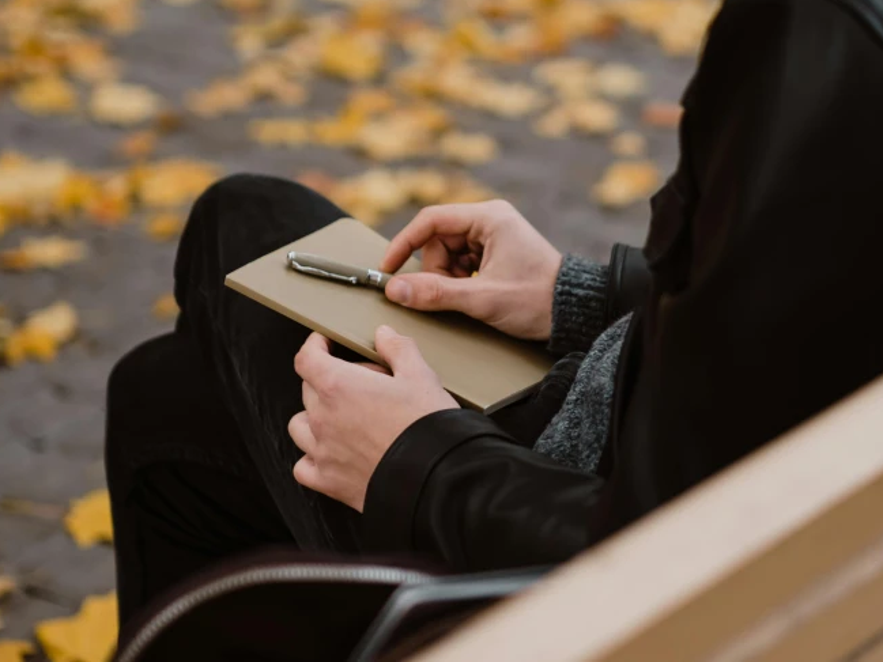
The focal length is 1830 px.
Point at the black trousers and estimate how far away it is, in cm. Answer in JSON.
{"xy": [229, 408], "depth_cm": 136.6}
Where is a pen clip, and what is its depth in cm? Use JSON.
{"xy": [323, 273], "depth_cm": 133.7}
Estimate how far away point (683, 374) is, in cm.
96.7
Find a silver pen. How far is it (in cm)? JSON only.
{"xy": [336, 271], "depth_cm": 134.4}
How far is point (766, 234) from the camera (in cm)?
93.2
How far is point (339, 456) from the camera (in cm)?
119.8
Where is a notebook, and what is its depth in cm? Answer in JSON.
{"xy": [368, 309], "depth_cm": 132.6}
